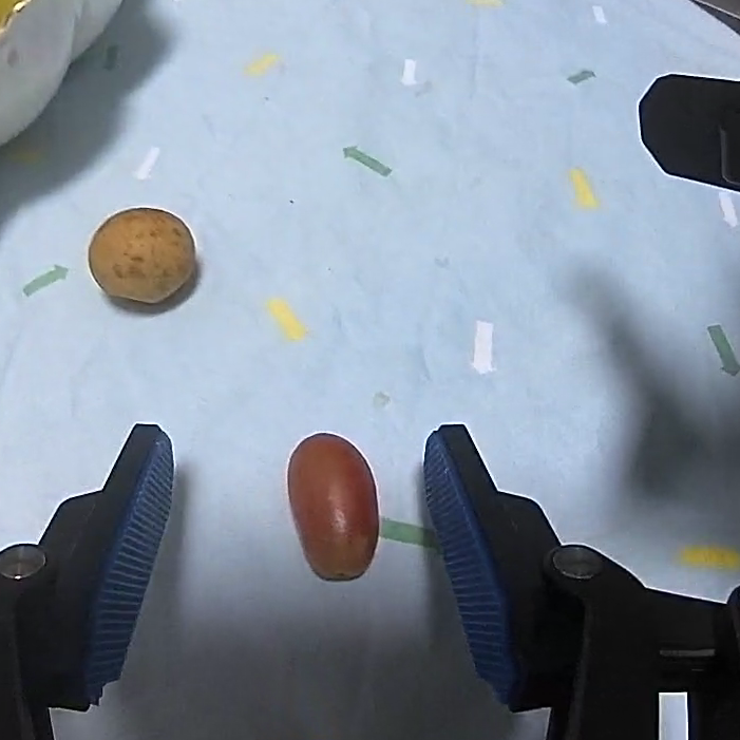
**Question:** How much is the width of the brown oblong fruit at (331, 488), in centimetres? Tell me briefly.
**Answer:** Around 1.7 centimetres across.

